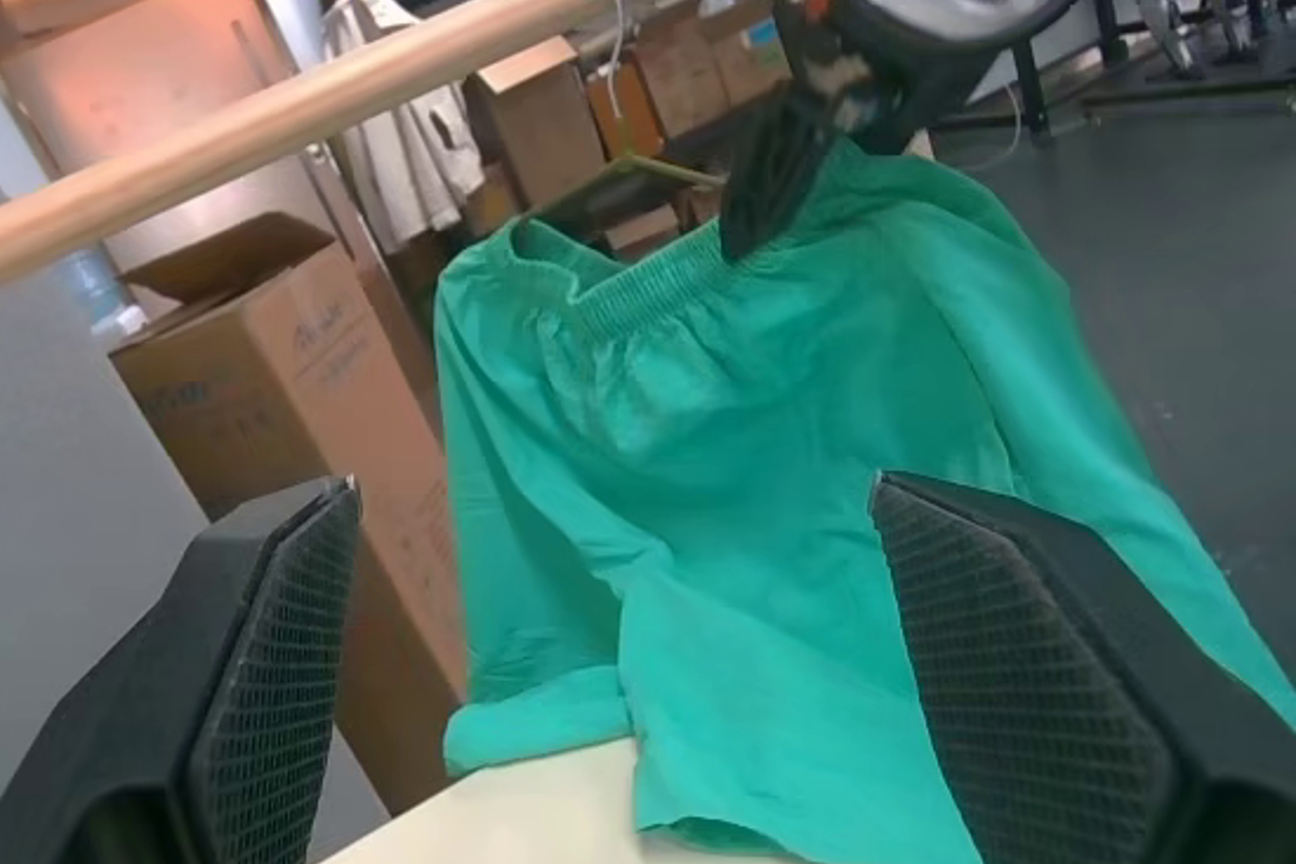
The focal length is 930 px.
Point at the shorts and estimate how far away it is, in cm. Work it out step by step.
Position in the image: (781, 488)
Edges: (444, 739), (1095, 368)
Size in the image = √((1095 − 444)² + (739 − 368)²) = 749 px
Actual size ≈ 33.8 cm
Distance = focal length × actual size / size in the image = 930 × 33.8 / 749 = 42.0 cm
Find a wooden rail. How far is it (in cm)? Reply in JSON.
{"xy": [213, 149], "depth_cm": 37.0}
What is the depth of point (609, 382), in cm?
44.7
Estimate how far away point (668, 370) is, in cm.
43.2
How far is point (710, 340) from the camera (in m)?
0.421
